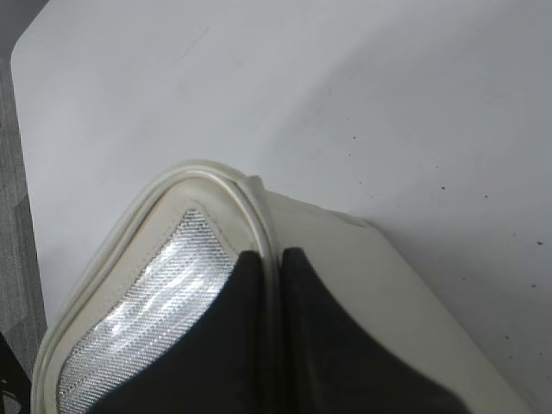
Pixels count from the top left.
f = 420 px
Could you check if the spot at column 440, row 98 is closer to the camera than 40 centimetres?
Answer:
yes
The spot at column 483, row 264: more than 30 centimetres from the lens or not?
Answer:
no
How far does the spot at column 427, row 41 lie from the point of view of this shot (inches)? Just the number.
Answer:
10.6
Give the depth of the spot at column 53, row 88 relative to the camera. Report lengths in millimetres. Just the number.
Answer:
549
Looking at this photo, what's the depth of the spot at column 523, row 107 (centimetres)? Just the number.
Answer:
22.8
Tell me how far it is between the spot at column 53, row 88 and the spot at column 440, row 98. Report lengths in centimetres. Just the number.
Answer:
49.2
